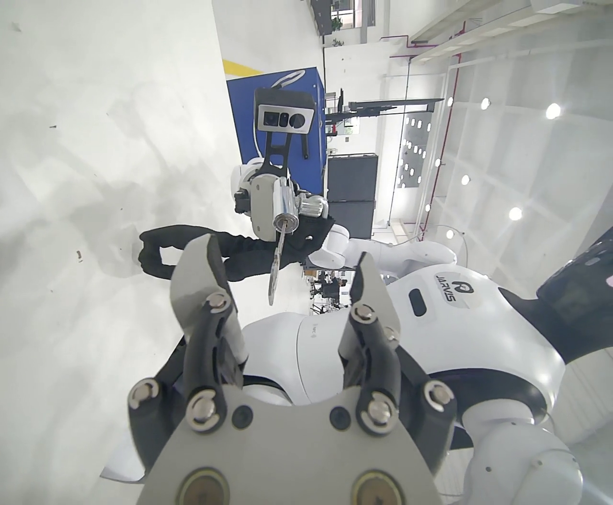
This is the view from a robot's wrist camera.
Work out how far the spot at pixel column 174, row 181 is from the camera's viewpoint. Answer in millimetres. 372 millimetres
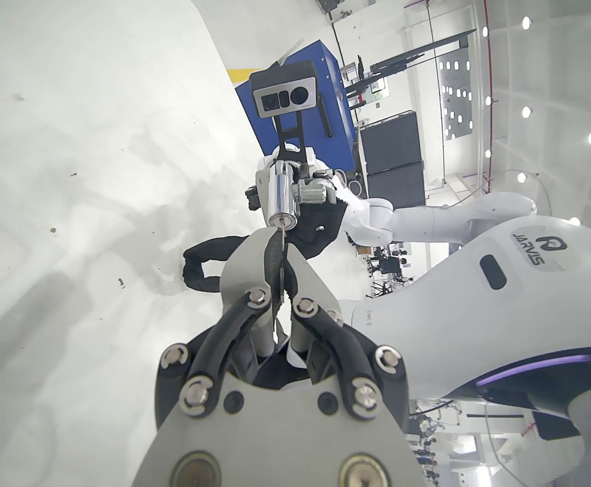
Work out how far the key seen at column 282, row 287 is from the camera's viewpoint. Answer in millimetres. 119 millimetres
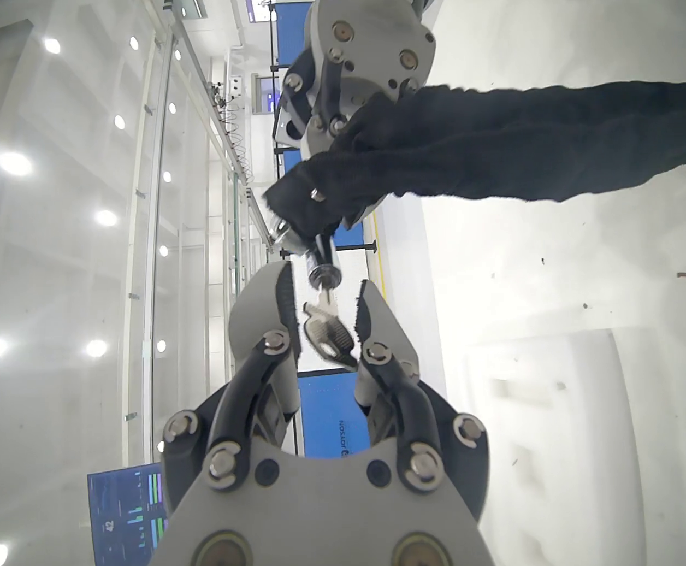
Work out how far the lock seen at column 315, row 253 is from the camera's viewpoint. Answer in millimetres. 151 millimetres
